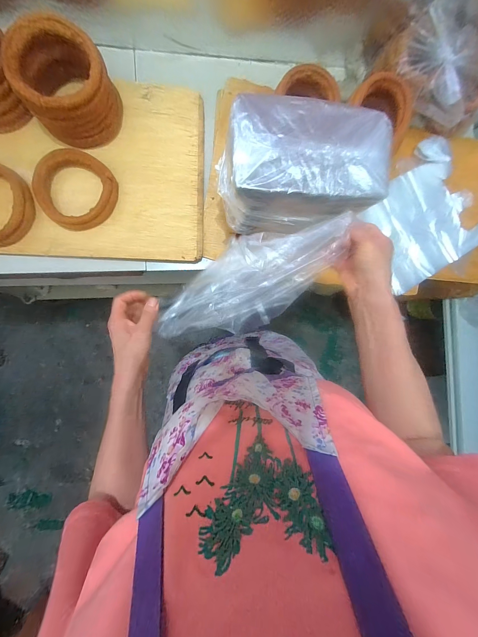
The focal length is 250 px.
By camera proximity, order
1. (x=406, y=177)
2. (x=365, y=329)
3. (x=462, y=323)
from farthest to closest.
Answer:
1. (x=462, y=323)
2. (x=406, y=177)
3. (x=365, y=329)

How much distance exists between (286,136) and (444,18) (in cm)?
50.5

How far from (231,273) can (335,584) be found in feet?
1.113

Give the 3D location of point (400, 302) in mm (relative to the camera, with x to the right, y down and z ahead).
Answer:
(937, -92, 1478)

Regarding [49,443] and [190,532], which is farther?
[49,443]

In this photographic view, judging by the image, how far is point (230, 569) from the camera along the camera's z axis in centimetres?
16.1

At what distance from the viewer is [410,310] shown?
4.749ft

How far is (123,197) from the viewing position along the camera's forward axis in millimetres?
578

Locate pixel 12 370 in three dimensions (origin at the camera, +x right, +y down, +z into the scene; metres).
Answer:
(-1.137, 0.260, 1.277)

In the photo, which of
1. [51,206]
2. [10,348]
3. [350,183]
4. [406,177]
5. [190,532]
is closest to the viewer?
[190,532]

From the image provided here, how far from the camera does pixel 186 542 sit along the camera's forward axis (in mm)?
182

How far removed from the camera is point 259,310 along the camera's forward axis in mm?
389

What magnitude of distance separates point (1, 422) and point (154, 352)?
814 mm

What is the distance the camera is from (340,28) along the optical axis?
2.158 feet

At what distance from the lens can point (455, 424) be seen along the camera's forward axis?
3.519ft

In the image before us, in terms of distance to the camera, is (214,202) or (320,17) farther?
(320,17)

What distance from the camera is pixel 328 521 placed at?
17.1 centimetres

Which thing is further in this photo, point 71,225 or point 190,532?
point 71,225

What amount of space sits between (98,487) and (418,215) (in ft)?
2.955

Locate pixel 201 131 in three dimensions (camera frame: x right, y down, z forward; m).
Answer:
(-0.090, -0.447, 0.610)

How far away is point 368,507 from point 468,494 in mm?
152

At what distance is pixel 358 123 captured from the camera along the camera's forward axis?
0.407 metres

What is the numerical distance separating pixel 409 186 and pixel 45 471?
1.976 metres
